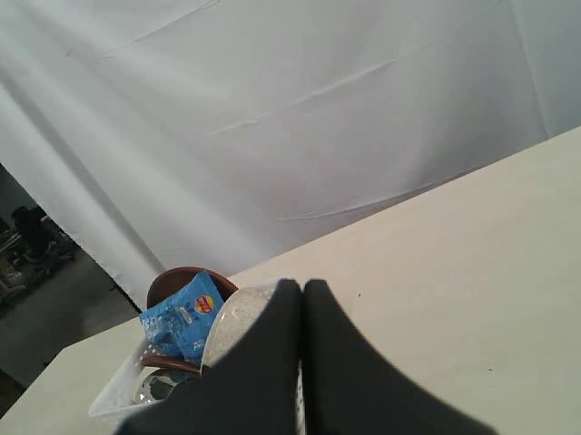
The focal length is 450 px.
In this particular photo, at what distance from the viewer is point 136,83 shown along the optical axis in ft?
3.174

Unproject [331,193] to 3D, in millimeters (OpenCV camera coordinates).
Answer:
(93, -12, 985)

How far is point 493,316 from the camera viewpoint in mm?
395

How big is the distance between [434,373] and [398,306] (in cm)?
10.5

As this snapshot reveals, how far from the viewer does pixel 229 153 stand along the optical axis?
999mm

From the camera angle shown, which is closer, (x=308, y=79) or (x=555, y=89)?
(x=555, y=89)

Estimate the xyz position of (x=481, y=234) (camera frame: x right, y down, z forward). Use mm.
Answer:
(216, 40, 507)

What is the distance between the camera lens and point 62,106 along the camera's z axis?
101.0 centimetres

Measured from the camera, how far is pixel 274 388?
66mm

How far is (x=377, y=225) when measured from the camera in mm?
665

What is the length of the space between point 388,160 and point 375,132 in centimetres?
6.5

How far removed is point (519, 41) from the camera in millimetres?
708

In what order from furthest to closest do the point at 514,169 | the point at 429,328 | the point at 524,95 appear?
the point at 524,95
the point at 514,169
the point at 429,328

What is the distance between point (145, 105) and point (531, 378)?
2.915ft

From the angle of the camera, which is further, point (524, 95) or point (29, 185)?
point (29, 185)

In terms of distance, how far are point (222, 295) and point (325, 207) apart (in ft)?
1.760

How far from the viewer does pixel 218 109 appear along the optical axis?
0.958 metres

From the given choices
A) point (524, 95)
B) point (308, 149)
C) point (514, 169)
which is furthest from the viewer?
point (308, 149)

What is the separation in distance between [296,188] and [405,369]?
63.6 cm

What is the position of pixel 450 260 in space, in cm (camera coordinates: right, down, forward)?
(17.8, 6.8, 49.8)

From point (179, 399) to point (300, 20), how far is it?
0.858 m

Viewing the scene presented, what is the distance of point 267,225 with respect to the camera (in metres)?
1.067

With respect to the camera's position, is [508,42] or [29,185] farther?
[29,185]
